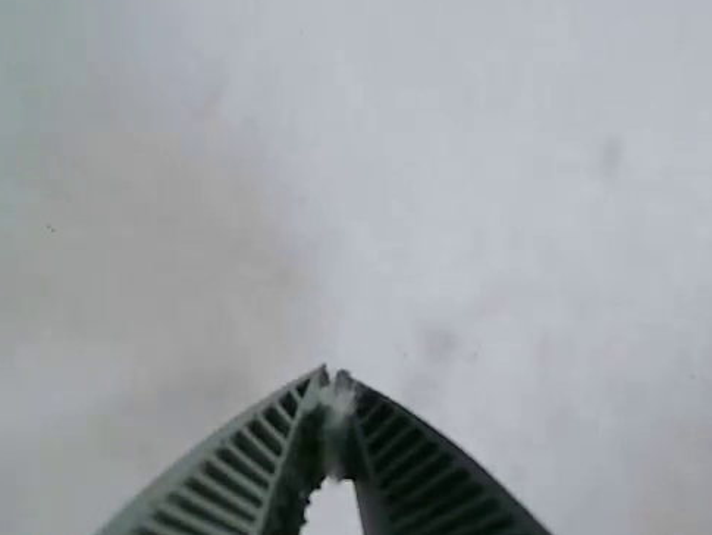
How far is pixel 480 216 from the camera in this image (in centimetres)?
14.6

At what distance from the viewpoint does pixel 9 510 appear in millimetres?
143

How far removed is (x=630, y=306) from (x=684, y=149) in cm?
3.7

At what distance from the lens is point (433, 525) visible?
0.299 feet

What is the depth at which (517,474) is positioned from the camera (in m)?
0.147

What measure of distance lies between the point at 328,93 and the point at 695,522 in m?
0.126

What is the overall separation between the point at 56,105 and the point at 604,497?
14.7 cm

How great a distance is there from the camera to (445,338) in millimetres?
146

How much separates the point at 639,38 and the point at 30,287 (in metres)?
0.143

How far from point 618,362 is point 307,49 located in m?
0.097

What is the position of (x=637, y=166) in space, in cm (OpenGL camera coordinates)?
(6.3, 2.2, -14.7)

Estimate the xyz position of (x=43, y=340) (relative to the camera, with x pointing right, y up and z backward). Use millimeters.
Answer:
(-67, -16, -143)

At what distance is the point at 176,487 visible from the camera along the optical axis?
9.3 centimetres

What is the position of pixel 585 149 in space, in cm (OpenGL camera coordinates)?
(5.1, 2.6, -14.7)

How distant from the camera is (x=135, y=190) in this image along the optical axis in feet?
0.471

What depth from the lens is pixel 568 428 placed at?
0.482ft

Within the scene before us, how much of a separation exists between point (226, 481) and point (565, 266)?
88mm

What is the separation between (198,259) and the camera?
144mm
